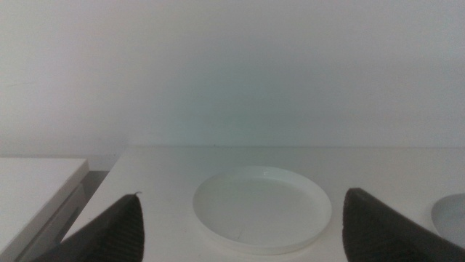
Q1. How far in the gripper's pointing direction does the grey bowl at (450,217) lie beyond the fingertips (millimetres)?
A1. About 271 mm

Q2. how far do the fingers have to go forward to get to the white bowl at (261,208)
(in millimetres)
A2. About 292 mm

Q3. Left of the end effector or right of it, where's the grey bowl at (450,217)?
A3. Right

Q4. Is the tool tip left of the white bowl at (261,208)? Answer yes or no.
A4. Yes

